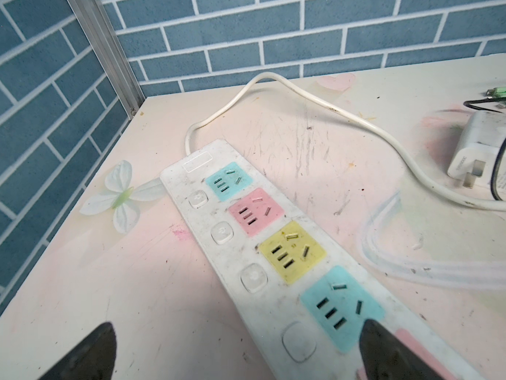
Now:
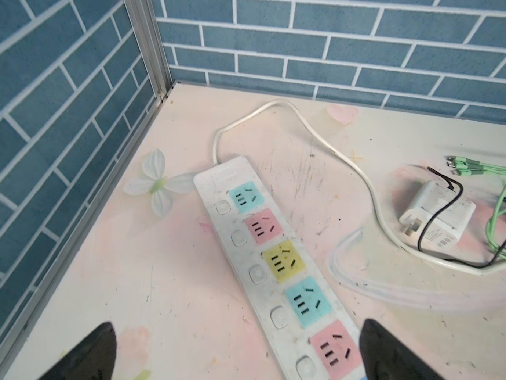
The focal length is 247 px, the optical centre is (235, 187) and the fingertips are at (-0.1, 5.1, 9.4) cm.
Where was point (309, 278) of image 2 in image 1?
[336, 268]
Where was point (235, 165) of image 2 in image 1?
[211, 149]
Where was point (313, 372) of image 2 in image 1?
out of view
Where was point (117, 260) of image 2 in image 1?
[63, 300]
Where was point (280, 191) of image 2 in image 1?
[276, 173]
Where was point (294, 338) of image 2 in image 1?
[331, 375]
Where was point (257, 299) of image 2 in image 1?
[257, 318]
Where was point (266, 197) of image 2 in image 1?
[255, 175]
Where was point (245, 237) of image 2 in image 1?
[231, 229]
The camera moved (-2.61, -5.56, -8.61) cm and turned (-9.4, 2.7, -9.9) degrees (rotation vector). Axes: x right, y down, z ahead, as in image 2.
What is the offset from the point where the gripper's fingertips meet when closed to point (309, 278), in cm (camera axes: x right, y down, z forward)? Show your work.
Same point in image 1: (336, 268)
Lens distortion: small, but non-square pixels can throw off triangulation
Estimated depth ≈ 25.9 cm
Right of the camera ≈ 7.8 cm
Down from the camera ≈ 8.8 cm
Offset = (right, down, depth) - fingertips = (7.8, 8.8, 25.9) - (-0.1, 5.1, 9.4) = (7.9, 3.7, 16.5) cm
If I closed now, would that point be between the fingertips? no
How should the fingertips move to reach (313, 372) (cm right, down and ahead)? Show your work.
Same point in image 1: out of view, so can't triangulate
Estimated depth ≈ 23.2 cm
Right of the camera ≈ 7.3 cm
Down from the camera ≈ 16.1 cm
Offset = (right, down, depth) - fingertips = (7.3, 16.1, 23.2) - (-0.1, 5.1, 9.4) = (7.4, 11.0, 13.8) cm
If I closed now, would that point be between the fingertips? no
